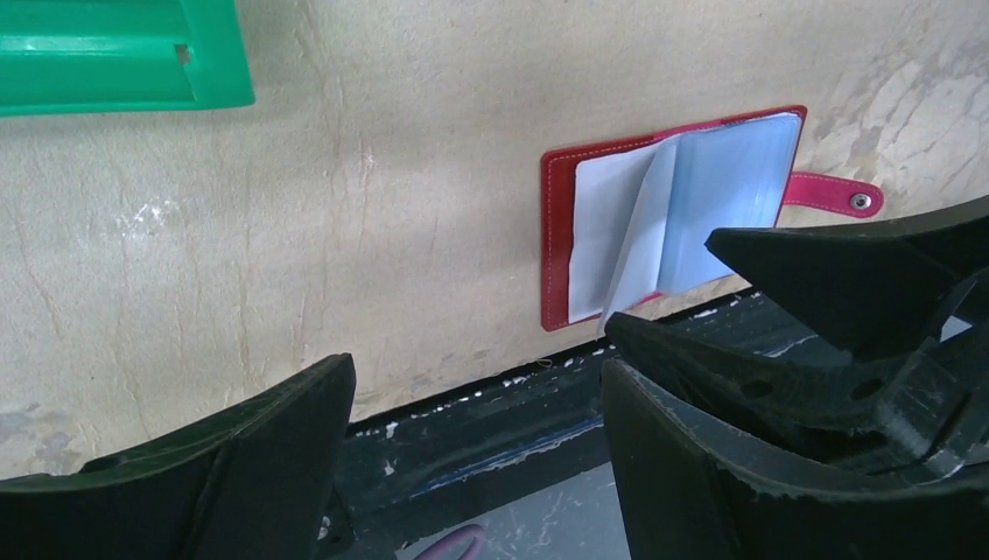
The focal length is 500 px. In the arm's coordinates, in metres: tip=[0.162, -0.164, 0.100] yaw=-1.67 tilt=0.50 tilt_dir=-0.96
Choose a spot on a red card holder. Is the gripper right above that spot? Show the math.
Red card holder: at (835, 195)
Going straight down, the gripper lands at: (402, 240)
Offset right in the image ≈ 0.264 m
Offset up in the image ≈ -0.009 m (measured in the arm's xy plane; from this camera angle, the point appears above the landing spot)
Image right, in the arm's axes = (cos(yaw), sin(yaw)) = (cos(-1.67), sin(-1.67)) = (-0.099, -0.995)
Image up, in the arm's axes = (-sin(yaw), cos(yaw)) = (0.995, -0.099)
Move = offset right × image right + offset up × image up = 0.264 × (-0.099, -0.995) + (-0.009) × (0.995, -0.099) = (-0.035, -0.262) m
New position = tip + move = (0.162, -0.164) + (-0.035, -0.262) = (0.127, -0.426) m
Distance to move = √((-0.035)² + (-0.262)²) = 0.264 m
Lined up (within 0.02 m)? 0.264 ≥ 0.02, so no
